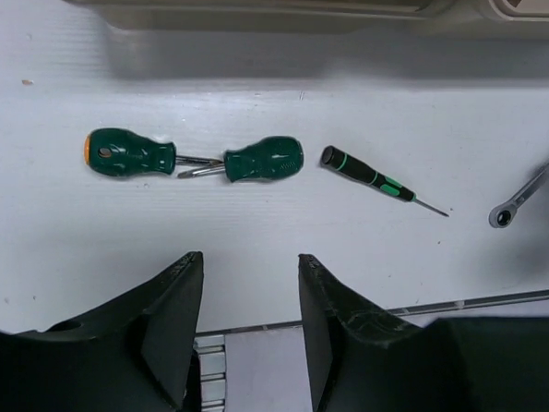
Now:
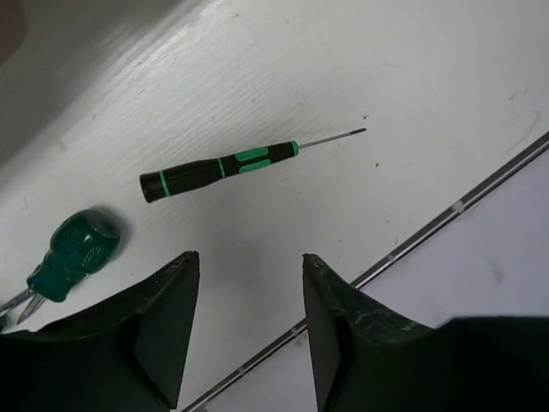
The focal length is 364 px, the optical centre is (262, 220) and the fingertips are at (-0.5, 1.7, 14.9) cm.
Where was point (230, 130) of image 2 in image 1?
[388, 161]
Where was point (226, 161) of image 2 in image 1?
[379, 176]
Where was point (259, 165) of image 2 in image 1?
[391, 192]
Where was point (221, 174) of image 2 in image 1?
[372, 181]
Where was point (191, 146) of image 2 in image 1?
[363, 152]
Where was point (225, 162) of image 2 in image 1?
[378, 176]
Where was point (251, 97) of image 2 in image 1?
[410, 152]
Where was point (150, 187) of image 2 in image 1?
[336, 156]
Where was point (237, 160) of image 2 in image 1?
[385, 179]
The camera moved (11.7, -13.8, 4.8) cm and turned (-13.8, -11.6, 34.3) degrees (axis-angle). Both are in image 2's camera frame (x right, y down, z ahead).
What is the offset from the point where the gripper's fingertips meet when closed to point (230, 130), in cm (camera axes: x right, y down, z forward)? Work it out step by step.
Match in image 1: (388, 161)
Lens distortion: small
Without the rotation = (388, 161) rotated by (13.8, 11.6, -34.3) degrees = (394, -39)
Parallax in y = -39 - 130 = -169 px
Pixels from centre = -39 - 220 = -259 px
Depth = (focal length * move down - pixels from centre * move ahead) / parallax = (364 * (-13.8) - (-259) * 4.8) / (-169) = (-5023.2 - (-1243.2)) / (-169) = -3780 / (-169) = 22.4 cm
Right of the camera = (x - centre x) * depth / focal length = (230 - 262) * 22.4 / 364 = -2.0 cm
Down from the camera = (y - centre y) * depth / focal length = (130 - 220) * 22.4 / 364 = -5.5 cm
From the fingertips = (right, down, depth) - fingertips = (-2.0, -5.5, 22.4) - (-0.5, 1.7, 14.9) = (-1.5, -7.2, 7.5) cm
Between the fingers? no
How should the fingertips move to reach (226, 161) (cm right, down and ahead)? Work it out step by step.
Match in image 1: (379, 176)
Lens distortion: small
Without the rotation = (379, 176) rotated by (13.8, 11.6, -34.3) degrees = (394, -15)
Parallax in y = -15 - 161 = -176 px
Pixels from centre = -15 - 220 = -235 px
Depth = (focal length * move down - pixels from centre * move ahead) / parallax = (364 * (-13.8) - (-235) * 4.8) / (-176) = (-5023.2 - (-1128)) / (-176) = -3895.2 / (-176) = 22.1 cm
Right of the camera = (x - centre x) * depth / focal length = (226 - 262) * 22.1 / 364 = -2.2 cm
Down from the camera = (y - centre y) * depth / focal length = (161 - 220) * 22.1 / 364 = -3.6 cm
From the fingertips = (right, down, depth) - fingertips = (-2.2, -3.6, 22.1) - (-0.5, 1.7, 14.9) = (-1.7, -5.3, 7.2) cm
Between the fingers? no
